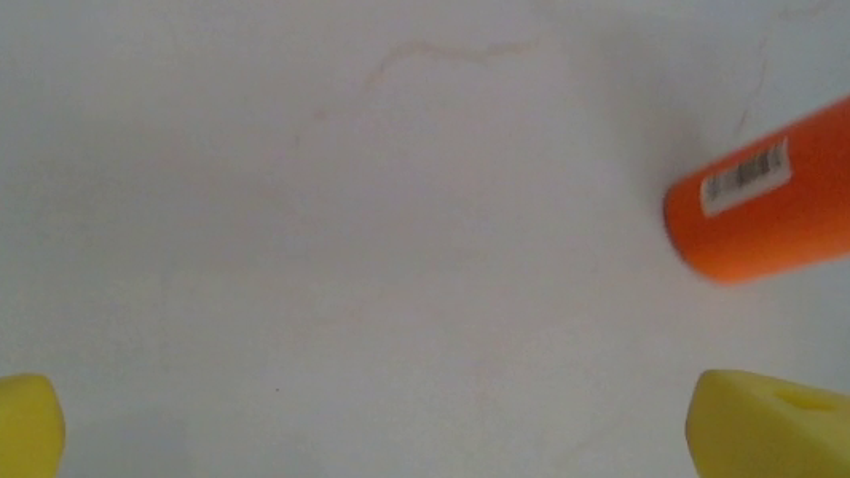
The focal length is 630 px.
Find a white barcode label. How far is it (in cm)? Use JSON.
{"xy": [761, 172], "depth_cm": 23.0}
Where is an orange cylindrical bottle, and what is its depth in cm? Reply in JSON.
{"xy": [782, 204], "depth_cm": 22.3}
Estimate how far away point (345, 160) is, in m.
0.236
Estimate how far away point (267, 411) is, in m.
0.194
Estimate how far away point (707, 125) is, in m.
0.307
